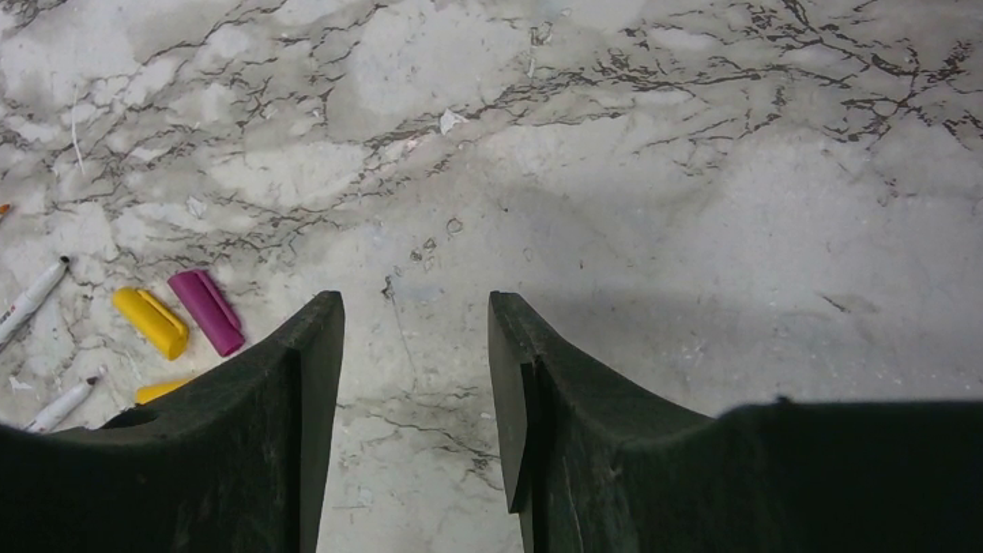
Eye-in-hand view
Direction to move the gripper sideways, away from the magenta cap at (192,286): right.
In image coordinates, the yellow cap at (149,315) lies on the following side of the gripper: left.
